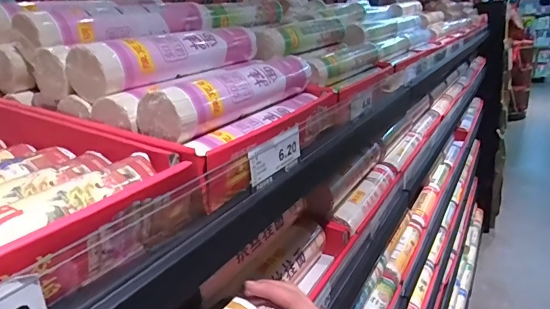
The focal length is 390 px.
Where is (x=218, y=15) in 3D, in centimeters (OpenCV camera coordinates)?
(-8.6, -21.3, 59.8)

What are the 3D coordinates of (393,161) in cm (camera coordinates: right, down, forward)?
(25.0, 1.5, 82.3)

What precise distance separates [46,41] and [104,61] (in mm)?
86

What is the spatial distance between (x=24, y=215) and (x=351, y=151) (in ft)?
1.845

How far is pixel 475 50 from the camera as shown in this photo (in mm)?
1778

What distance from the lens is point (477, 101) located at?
7.004 feet

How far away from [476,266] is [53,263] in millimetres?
2405

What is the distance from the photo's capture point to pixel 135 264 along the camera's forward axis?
0.259 meters

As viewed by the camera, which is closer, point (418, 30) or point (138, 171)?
point (138, 171)

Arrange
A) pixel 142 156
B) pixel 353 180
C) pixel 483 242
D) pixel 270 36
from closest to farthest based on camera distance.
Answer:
1. pixel 142 156
2. pixel 270 36
3. pixel 353 180
4. pixel 483 242

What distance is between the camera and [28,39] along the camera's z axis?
0.375m

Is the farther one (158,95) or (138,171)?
(158,95)

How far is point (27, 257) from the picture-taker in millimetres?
193

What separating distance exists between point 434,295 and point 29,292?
134.4 cm

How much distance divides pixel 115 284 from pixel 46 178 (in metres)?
0.096

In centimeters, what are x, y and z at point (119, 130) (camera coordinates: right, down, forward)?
(-12.9, -2.0, 32.4)

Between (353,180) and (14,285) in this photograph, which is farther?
(353,180)

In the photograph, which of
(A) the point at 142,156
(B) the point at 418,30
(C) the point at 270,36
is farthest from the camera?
(B) the point at 418,30

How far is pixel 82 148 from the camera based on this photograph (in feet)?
1.102

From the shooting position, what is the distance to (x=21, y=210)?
21.6 cm

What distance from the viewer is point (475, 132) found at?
216.7cm

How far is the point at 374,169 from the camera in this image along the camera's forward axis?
775mm

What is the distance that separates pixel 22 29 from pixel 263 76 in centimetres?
23.4
